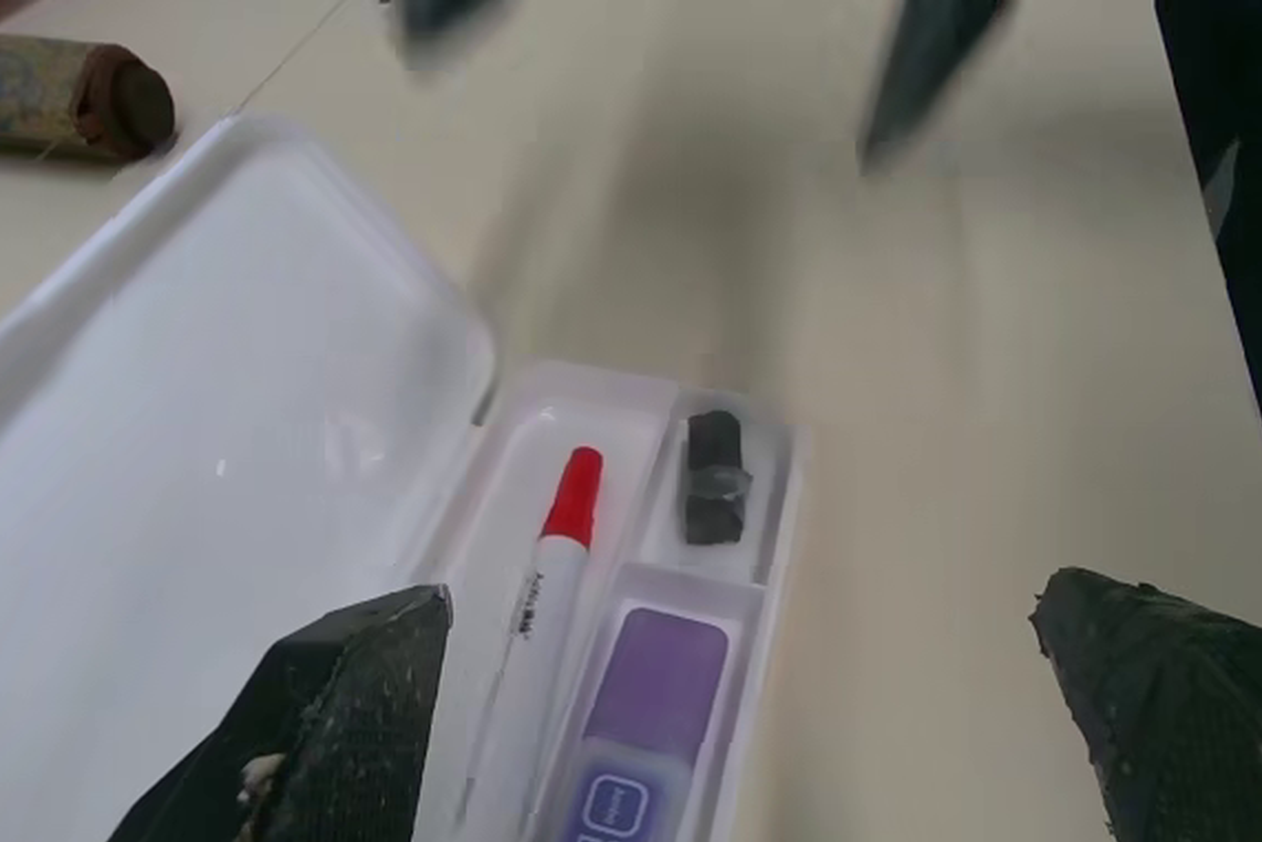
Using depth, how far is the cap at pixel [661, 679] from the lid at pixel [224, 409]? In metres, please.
~0.113 m
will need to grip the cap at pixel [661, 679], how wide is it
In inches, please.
~1.0 in
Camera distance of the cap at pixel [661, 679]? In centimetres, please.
~19.3 cm
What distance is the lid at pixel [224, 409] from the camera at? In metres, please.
~0.190 m
